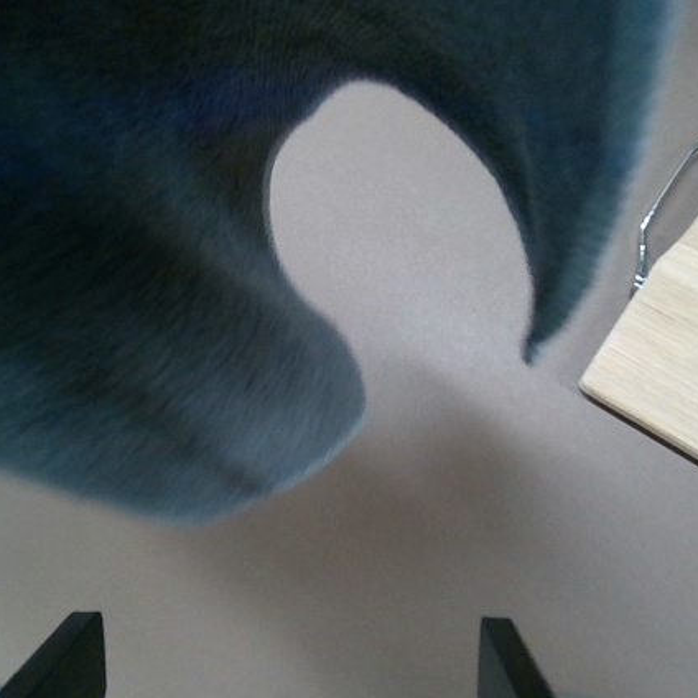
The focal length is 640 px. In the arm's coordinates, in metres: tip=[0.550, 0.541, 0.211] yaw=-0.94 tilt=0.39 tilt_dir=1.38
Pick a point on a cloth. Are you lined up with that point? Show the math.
Cloth: at (51, 297)
Spot straight below the gripper: (417, 559)
Error right in the picture ~ -0.038 m
Error up in the picture ~ 0.077 m
Picture right, in the arm's axes = (cos(yaw), sin(yaw)) = (cos(-0.94), sin(-0.94)) = (0.590, -0.808)
Picture up, in the arm's axes = (-sin(yaw), cos(yaw)) = (0.808, 0.590)
Move = error right * picture right + error up * picture up = -0.038 * (0.590, -0.808) + 0.077 * (0.808, 0.590) = (0.040, 0.076) m
Target = tip + move = (0.550, 0.541) + (0.040, 0.076) = (0.590, 0.617) m
Distance to move = sqrt(0.040**2 + 0.076**2) = 0.086 m
Lined up (within 0.02 m)? 0.086 >= 0.02, so no
